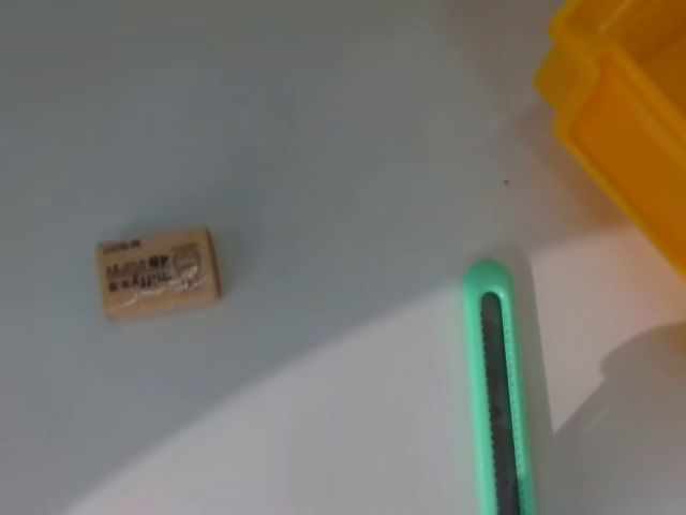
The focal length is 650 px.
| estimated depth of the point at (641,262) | 201 mm |
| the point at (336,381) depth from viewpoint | 191 mm |
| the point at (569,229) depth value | 203 mm |
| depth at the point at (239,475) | 185 mm |
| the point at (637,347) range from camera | 195 mm |
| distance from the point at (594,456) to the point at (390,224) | 90 mm |
